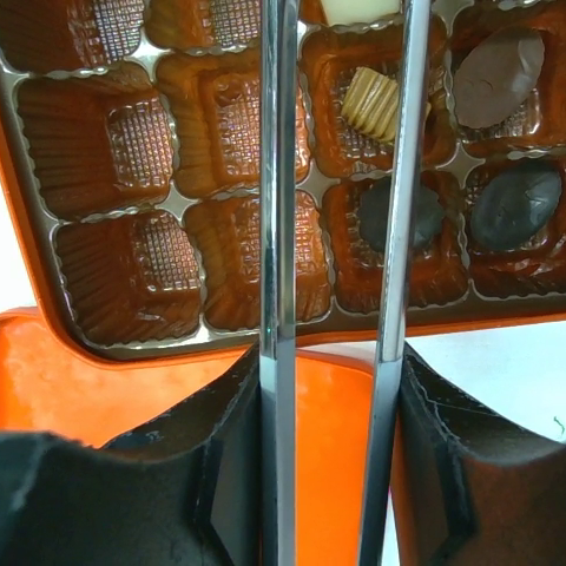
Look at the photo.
Panning which way, right or left, would be a mistake if you want the lid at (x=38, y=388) centred in the shot? -> right
If a marble started at the lid and rolled straight toward the right edge of the photo, would it cross the photo's centre line? -> yes
